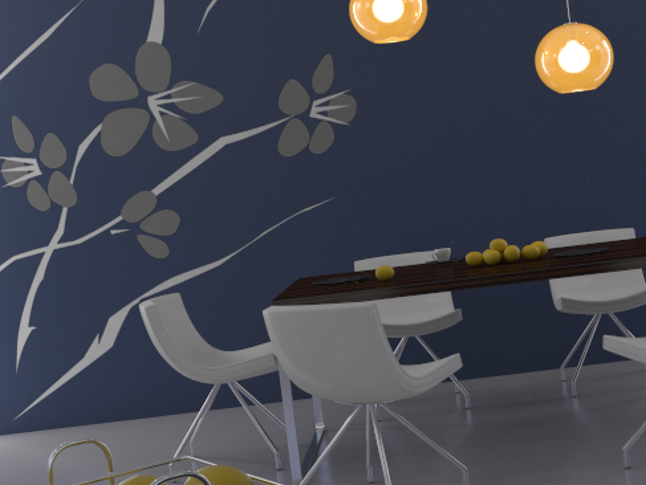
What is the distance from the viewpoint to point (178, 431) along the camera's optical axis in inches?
258

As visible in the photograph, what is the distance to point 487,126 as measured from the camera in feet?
22.4

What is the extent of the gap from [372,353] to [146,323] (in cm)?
152

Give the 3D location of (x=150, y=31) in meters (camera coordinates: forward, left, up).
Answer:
(6.97, 1.01, 1.24)

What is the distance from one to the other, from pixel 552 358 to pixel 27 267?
3.14 meters

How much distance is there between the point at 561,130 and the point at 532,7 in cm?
74

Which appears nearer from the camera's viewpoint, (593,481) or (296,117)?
(593,481)

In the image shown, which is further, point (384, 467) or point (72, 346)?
point (72, 346)

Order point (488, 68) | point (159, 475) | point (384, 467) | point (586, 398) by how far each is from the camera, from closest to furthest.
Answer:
point (384, 467), point (159, 475), point (586, 398), point (488, 68)

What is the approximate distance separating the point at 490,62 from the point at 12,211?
294cm

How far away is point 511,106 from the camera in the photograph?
6818mm

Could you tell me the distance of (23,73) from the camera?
7.04 m

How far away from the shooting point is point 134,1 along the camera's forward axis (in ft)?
22.8

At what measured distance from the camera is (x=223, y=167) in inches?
275

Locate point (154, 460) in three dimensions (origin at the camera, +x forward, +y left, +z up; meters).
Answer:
(5.87, 0.81, -1.06)

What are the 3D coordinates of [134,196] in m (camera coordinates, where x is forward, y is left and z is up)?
(7.03, 1.10, 0.27)

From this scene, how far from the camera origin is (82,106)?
7024 millimetres

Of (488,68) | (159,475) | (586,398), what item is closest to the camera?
(159,475)

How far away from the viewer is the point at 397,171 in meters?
6.90

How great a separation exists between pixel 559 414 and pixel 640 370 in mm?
1053

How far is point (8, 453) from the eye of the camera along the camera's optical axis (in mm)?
6557

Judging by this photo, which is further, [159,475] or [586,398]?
[586,398]

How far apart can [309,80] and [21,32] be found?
171 centimetres
